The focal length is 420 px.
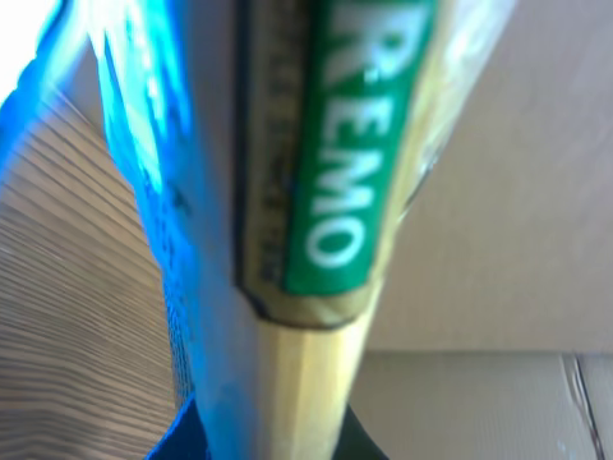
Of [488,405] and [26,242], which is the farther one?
[488,405]

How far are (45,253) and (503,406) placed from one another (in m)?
0.727

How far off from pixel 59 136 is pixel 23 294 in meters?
0.082

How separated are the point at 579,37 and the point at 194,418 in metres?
0.233

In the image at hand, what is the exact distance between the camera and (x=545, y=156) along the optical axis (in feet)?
0.919

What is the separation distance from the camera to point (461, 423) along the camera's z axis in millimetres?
701

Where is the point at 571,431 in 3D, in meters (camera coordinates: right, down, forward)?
(0.394, 0.302, 0.660)

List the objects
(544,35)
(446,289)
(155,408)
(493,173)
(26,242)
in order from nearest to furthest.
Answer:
(26,242) < (544,35) < (155,408) < (493,173) < (446,289)

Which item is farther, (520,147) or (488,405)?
(488,405)

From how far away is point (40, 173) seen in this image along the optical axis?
18.6cm

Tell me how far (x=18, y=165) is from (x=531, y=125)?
0.275 meters

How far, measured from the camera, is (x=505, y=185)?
0.309m

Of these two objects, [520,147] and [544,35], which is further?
[520,147]

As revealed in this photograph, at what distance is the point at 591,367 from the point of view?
677 mm

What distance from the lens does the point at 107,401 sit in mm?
217

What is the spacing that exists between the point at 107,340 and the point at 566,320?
56.2cm

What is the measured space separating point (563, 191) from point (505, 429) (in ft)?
1.702

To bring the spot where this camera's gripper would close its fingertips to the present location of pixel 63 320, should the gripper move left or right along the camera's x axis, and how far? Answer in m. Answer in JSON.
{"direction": "left", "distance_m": 0.110}

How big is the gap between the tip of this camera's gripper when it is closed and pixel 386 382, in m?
0.711

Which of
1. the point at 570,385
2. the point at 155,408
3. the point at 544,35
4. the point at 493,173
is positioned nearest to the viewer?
the point at 544,35

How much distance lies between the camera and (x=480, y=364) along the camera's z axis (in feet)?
2.388

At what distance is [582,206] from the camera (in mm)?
333

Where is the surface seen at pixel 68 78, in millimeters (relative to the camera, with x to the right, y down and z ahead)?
(-127, -81, 207)

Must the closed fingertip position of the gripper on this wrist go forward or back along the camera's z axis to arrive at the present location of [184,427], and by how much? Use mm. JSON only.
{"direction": "back", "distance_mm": 34}

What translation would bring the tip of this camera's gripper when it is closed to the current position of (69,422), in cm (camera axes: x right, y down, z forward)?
(-10.5, 5.9, 9.5)

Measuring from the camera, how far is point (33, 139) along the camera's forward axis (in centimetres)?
18.3

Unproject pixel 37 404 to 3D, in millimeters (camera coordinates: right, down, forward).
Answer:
(-120, 78, 173)
